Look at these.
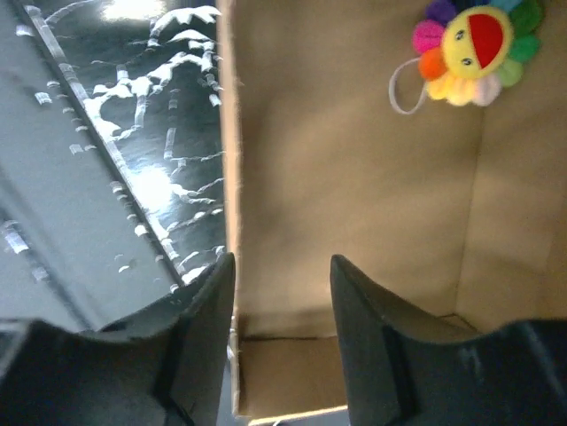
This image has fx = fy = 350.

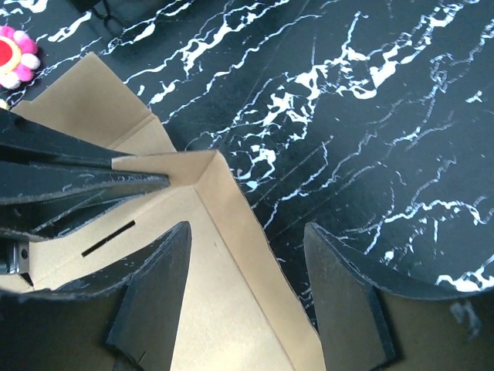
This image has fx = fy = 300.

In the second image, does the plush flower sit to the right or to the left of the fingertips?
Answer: left
